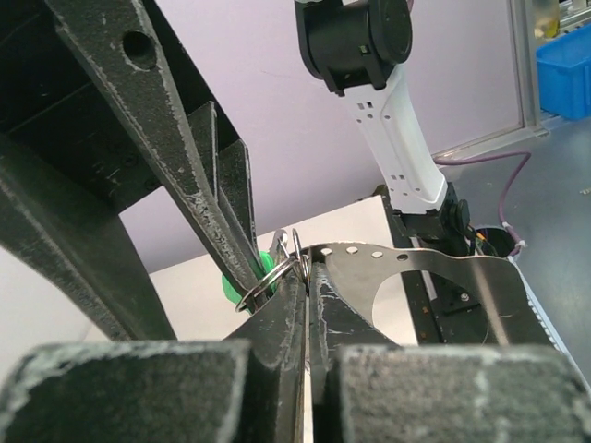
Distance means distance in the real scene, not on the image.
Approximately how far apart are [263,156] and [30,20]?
2.487 feet

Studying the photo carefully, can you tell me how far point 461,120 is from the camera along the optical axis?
0.794m

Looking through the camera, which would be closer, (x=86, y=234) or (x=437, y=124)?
(x=86, y=234)

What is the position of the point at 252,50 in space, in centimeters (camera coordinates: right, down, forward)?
(-7.8, -31.4, 73.2)

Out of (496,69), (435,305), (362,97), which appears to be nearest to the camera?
(362,97)

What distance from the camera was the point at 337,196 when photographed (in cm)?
91.2

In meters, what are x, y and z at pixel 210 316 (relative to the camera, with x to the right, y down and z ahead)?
(-0.162, 0.181, 0.764)

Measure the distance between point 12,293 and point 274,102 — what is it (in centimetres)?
63.0

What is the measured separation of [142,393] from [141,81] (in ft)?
0.283

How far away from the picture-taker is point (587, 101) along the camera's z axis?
69.7 cm

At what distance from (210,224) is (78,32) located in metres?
0.054

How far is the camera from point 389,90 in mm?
379

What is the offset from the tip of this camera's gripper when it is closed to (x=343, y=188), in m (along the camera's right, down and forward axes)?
(0.104, -0.093, 0.751)

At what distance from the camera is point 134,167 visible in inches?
5.84

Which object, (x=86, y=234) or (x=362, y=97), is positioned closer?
(x=86, y=234)

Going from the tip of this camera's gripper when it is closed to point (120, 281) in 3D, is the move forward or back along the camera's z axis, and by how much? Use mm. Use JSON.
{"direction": "back", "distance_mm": 30}

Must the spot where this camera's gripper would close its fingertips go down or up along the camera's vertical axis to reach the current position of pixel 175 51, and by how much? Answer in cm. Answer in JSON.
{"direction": "up", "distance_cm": 7.1}

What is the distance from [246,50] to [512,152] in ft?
1.757

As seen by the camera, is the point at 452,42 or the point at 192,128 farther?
the point at 452,42

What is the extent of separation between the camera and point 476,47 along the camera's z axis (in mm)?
710

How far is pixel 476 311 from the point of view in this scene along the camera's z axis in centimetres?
52.4

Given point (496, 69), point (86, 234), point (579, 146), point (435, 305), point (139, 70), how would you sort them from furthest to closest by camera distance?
point (496, 69), point (579, 146), point (435, 305), point (86, 234), point (139, 70)

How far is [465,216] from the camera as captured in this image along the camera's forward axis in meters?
0.517

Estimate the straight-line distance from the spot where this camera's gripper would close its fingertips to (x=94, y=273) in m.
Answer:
0.072

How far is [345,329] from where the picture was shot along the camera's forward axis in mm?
86

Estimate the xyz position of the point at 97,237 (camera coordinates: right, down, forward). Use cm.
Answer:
(-6.1, 0.5, 12.6)

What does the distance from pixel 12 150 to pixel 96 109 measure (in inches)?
1.06
